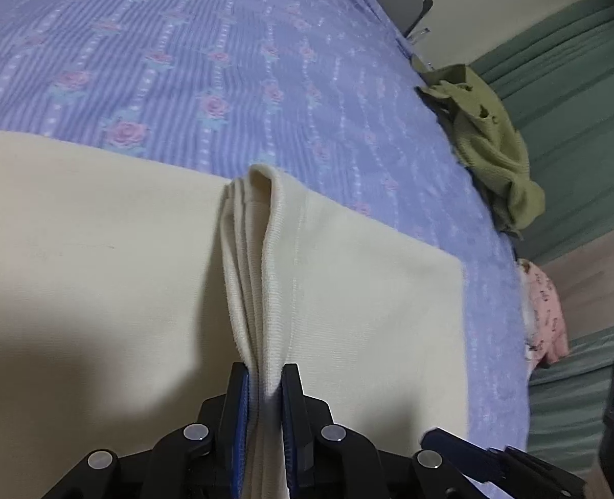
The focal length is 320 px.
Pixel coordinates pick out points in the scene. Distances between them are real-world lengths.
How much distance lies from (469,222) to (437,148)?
15.9cm

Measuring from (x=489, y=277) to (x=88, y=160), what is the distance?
0.607m

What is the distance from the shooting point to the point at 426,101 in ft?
2.496

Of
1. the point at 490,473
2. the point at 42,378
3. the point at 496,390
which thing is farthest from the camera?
the point at 496,390

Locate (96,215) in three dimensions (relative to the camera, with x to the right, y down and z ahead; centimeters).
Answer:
(-9.6, -1.9, 12.2)

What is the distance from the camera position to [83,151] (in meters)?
0.123

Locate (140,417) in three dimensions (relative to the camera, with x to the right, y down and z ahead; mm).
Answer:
(-69, 70, 105)

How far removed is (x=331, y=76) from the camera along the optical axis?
356mm

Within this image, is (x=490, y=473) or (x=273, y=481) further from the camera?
(x=490, y=473)

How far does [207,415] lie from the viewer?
80mm

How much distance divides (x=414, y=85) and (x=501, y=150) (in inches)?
11.84

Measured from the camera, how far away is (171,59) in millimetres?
197

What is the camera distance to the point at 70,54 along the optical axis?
5.59 inches

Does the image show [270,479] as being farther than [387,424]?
No

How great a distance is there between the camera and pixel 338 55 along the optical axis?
40.3 cm

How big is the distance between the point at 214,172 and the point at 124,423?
0.148m

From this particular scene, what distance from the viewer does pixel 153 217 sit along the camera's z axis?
0.142 m

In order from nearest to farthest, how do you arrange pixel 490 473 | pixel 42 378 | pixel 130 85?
1. pixel 42 378
2. pixel 490 473
3. pixel 130 85

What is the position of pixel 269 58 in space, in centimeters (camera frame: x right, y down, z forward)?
(-3.1, -19.9, 28.2)

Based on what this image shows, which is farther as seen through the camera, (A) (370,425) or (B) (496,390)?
(B) (496,390)

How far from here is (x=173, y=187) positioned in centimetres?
15.3

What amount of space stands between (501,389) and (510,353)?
0.123m

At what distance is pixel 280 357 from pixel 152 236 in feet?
0.273
